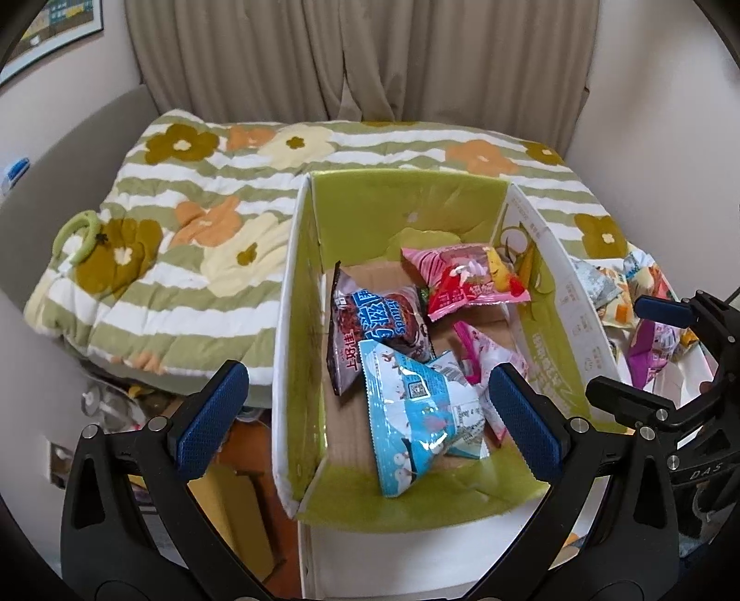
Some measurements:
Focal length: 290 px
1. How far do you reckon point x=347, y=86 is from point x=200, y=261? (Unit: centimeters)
100.2 centimeters.
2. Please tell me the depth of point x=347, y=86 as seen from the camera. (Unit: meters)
1.075 meters.
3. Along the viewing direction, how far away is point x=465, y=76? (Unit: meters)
1.021 meters.
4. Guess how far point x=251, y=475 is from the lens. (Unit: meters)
0.780 meters.
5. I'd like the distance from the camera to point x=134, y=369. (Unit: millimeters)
509 millimeters.
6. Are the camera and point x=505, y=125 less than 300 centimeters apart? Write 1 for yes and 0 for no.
1
